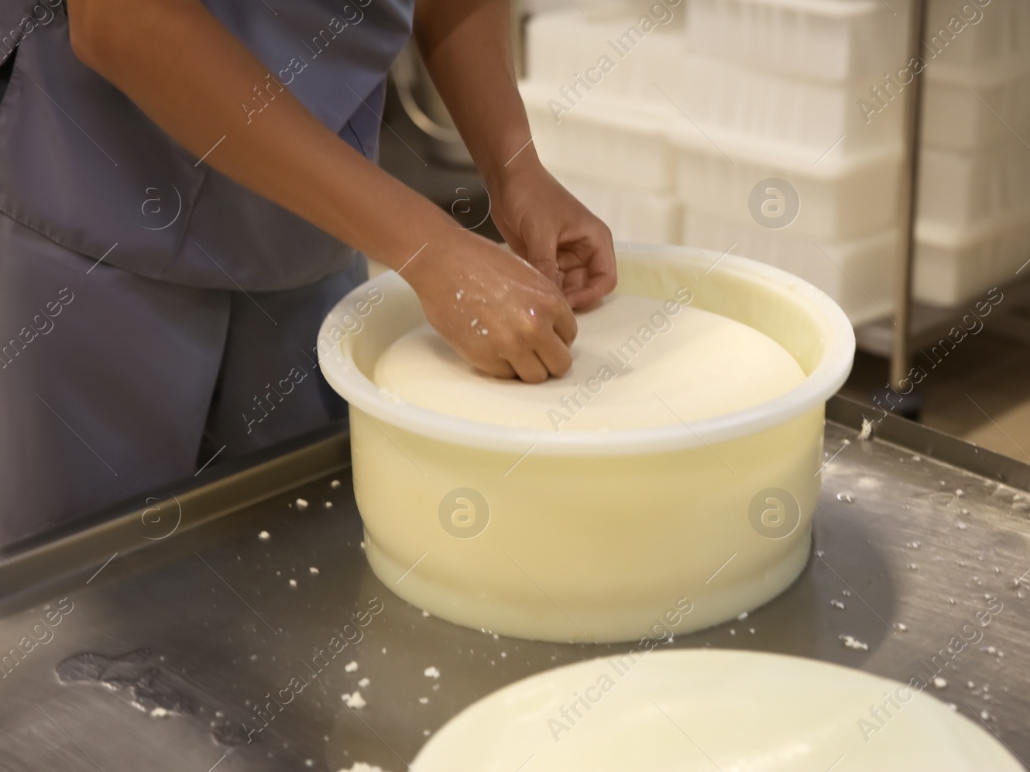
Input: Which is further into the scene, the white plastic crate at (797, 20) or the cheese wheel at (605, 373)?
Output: The white plastic crate
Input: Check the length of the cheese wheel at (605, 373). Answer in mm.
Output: ~292mm
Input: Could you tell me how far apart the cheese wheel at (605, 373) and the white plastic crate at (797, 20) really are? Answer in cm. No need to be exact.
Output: ~135cm
